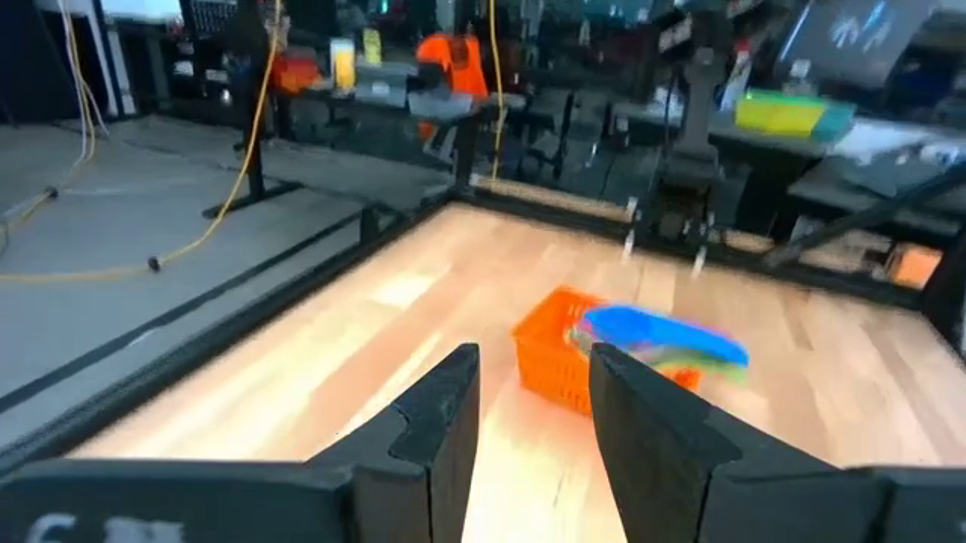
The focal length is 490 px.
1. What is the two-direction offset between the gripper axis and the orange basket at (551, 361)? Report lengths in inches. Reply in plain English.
To line the gripper up with the orange basket at (551, 361) in its own frame, it should move 1.7 in to the right and 6.0 in down.
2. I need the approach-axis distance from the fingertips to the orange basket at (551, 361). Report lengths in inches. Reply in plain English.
The fingertips would draw even with the orange basket at (551, 361) after a forward move of 10.5 in.
